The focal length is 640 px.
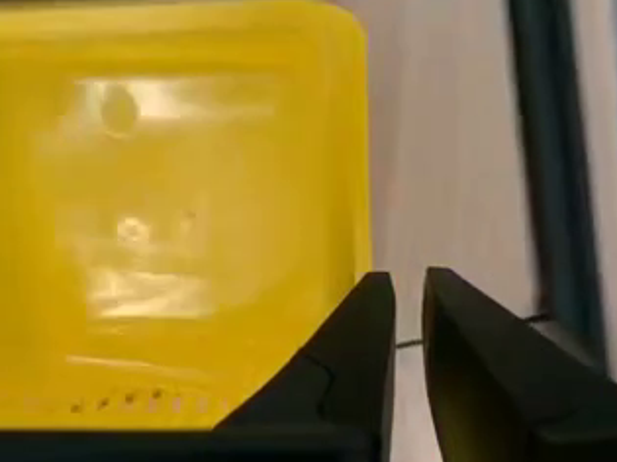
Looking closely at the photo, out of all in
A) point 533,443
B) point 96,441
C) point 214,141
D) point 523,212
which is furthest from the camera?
point 523,212

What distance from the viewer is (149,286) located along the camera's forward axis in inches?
8.43

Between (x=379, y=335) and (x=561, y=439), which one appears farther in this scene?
(x=379, y=335)

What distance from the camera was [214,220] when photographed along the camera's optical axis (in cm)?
20.2

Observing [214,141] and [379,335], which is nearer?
[379,335]

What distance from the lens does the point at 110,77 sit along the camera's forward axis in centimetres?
19.1

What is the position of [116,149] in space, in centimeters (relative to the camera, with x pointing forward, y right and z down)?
(20.0, -5.9, -2.6)

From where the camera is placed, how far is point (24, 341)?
0.219 metres

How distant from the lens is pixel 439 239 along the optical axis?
22.3cm

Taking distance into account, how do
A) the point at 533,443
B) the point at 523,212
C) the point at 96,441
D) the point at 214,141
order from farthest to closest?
the point at 523,212
the point at 214,141
the point at 533,443
the point at 96,441

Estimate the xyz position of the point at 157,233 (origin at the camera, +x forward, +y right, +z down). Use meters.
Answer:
(0.208, -0.048, 0.001)

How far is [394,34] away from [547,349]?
14.9 cm

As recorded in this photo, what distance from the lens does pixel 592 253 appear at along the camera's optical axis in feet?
0.830

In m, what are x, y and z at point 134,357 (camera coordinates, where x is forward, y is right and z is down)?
(0.219, -0.058, 0.042)

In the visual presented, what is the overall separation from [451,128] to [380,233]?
0.044m

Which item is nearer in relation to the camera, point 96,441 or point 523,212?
point 96,441

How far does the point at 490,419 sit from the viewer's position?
0.227 ft

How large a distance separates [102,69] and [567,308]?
0.192 m

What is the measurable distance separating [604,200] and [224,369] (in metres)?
0.163

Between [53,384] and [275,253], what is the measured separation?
0.085 metres

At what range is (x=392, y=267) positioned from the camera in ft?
0.739

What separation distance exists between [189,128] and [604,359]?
19.5 centimetres

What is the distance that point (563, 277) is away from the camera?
24.6 cm
